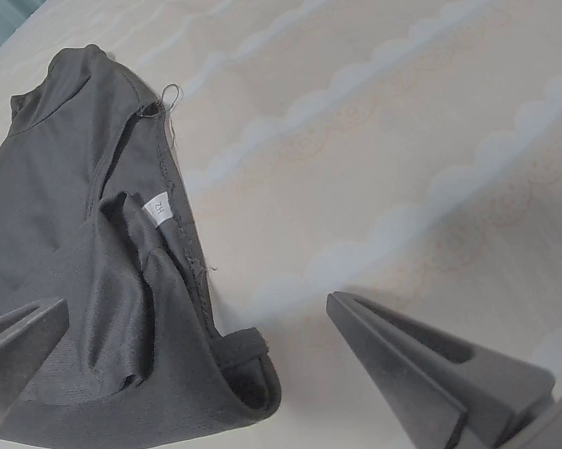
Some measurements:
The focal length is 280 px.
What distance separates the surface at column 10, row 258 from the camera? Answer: roughly 17.1 centimetres
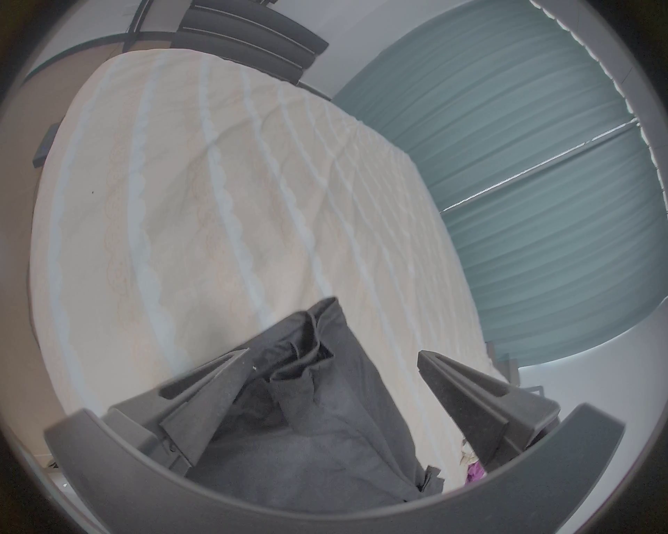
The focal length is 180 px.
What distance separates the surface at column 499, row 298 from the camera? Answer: roughly 116.9 centimetres
